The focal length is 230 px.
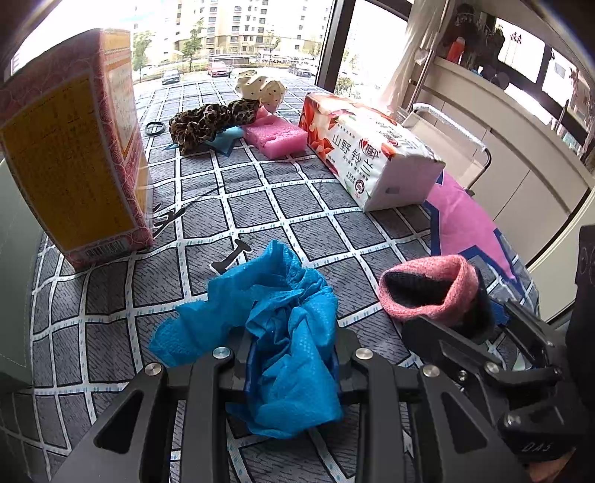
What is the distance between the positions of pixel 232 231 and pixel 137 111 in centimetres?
40.7

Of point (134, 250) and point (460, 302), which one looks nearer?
point (460, 302)

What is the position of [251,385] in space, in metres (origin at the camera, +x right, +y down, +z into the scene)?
(-0.013, 0.044, 0.067)

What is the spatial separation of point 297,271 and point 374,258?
7.4 centimetres

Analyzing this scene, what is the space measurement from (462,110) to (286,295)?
131.3 centimetres

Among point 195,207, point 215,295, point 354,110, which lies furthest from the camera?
point 354,110

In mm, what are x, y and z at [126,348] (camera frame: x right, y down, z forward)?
(-94, 54, 98)

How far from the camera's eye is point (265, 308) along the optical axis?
0.296 ft

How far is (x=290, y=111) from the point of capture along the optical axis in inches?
13.16

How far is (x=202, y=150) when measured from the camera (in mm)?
223

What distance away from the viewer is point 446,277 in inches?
4.38

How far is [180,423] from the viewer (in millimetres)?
81

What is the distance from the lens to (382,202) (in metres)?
0.192

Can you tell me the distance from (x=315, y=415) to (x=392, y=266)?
13.2cm

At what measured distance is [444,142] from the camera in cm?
65.0

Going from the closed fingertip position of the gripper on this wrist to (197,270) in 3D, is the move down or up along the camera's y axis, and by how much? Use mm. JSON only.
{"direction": "up", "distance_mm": 24}

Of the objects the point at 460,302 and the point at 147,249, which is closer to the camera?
the point at 460,302

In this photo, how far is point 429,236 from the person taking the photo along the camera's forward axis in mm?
192

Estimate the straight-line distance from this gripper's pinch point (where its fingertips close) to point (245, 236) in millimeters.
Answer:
63

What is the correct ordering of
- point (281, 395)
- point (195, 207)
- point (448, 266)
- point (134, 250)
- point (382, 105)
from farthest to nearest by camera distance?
point (382, 105), point (195, 207), point (134, 250), point (448, 266), point (281, 395)

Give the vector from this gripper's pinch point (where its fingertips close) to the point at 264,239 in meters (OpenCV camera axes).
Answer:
(-0.019, -0.045, 0.029)

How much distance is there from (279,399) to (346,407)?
5.7 cm

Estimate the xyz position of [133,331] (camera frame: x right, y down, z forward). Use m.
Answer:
(-0.092, 0.045, 0.105)

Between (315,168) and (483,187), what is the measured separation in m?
1.115

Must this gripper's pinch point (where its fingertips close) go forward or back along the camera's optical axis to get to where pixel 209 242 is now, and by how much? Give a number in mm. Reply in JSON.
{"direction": "forward", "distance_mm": 20}

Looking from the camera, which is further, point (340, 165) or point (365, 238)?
point (340, 165)

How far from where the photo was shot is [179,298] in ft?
0.408
